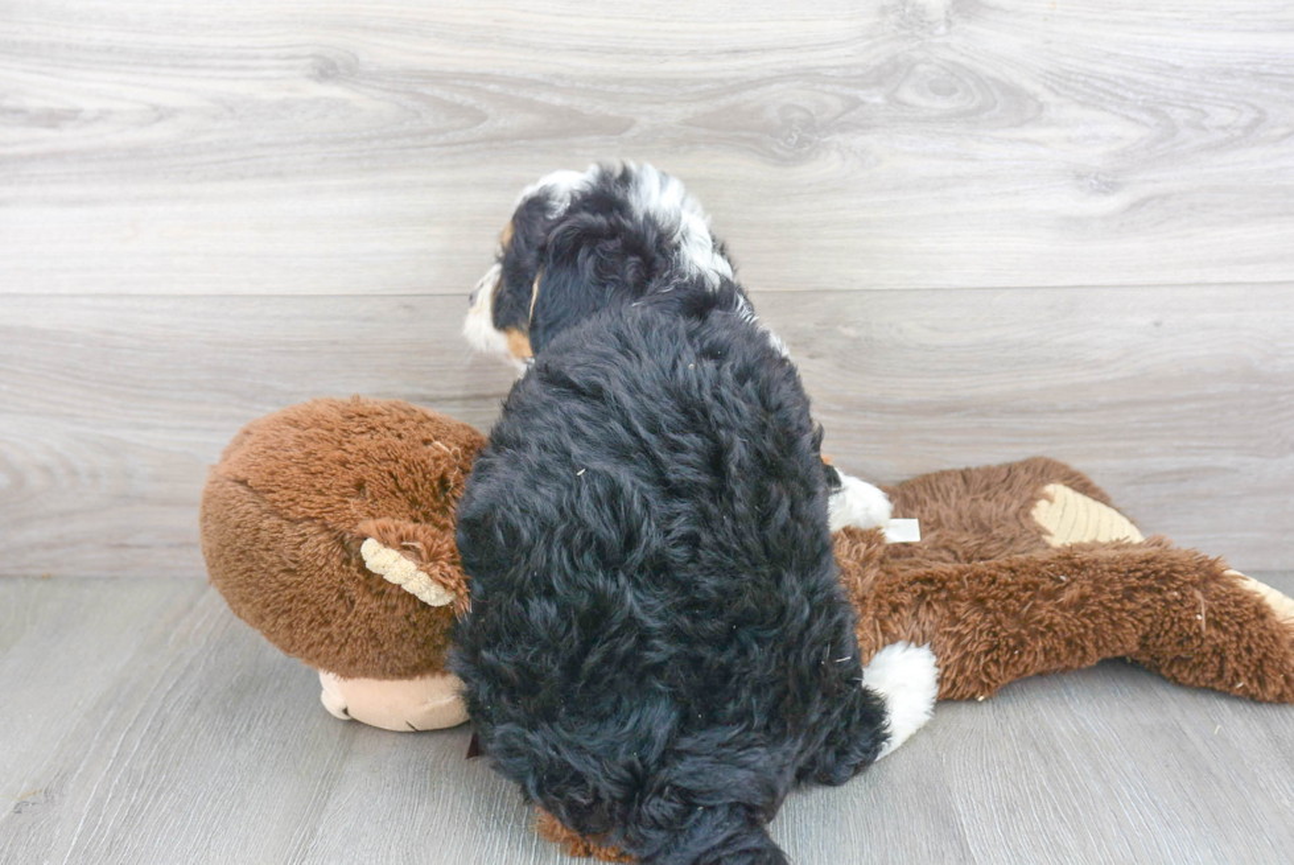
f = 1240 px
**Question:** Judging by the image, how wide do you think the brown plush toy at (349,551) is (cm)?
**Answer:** about 17.9 cm

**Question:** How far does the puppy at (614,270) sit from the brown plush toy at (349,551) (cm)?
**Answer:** about 21.5 cm

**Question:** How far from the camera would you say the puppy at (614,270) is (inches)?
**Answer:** about 27.8 in

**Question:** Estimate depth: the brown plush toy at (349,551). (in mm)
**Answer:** about 641 mm

